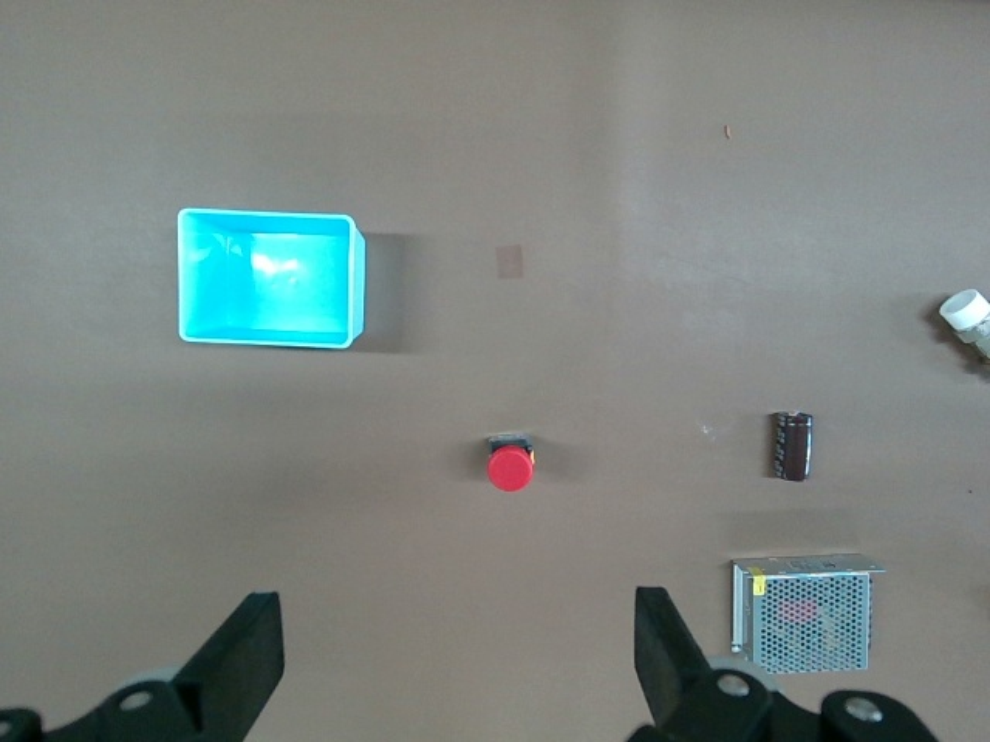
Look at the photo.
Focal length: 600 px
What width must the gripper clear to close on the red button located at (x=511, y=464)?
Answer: about 1.5in
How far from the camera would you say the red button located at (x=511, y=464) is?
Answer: about 20.0in
